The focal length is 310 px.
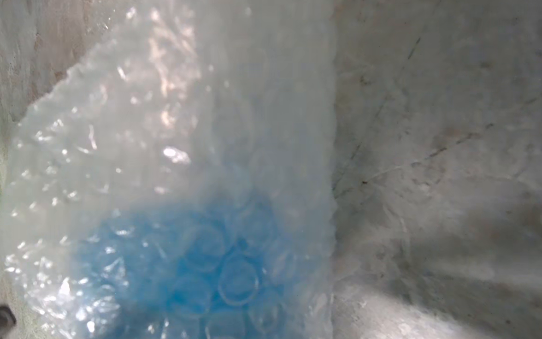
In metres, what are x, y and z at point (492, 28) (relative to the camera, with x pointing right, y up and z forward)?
(0.056, 0.034, 0.099)

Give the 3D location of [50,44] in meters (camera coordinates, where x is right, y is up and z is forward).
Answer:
(-0.167, 0.089, 0.218)

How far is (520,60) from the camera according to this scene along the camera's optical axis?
0.317ft

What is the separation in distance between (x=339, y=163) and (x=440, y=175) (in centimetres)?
3.0

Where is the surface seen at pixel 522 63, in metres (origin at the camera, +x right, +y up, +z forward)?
(0.062, 0.024, 0.096)

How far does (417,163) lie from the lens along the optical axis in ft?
0.357

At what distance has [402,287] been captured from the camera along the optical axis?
11.4 cm

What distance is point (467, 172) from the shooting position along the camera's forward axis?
10.3 centimetres

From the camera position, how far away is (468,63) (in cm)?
10.2

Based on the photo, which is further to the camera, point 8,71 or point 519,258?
point 8,71

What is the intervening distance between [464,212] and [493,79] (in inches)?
1.37

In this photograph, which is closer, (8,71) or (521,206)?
(521,206)

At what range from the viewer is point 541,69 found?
0.312ft

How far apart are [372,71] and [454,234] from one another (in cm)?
5.4

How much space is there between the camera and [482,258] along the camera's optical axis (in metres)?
0.103

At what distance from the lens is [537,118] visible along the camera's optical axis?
0.314ft

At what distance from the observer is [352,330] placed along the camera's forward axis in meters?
0.123

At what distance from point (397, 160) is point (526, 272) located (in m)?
0.044

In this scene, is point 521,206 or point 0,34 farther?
point 0,34

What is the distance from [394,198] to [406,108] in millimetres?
27
